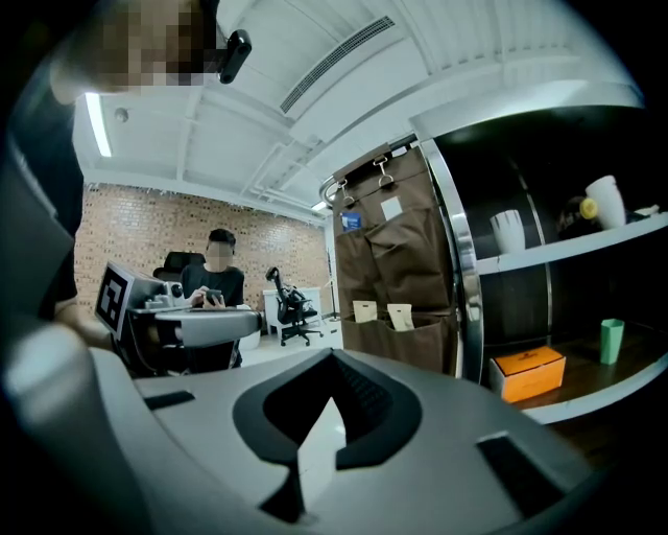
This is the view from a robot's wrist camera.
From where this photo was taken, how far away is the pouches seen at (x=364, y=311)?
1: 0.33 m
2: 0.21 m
1
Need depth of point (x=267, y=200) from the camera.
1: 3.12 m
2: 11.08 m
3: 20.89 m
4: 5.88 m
1
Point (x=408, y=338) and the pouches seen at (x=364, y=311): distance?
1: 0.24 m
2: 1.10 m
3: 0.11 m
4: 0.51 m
3
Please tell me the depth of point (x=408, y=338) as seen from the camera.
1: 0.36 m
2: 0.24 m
2
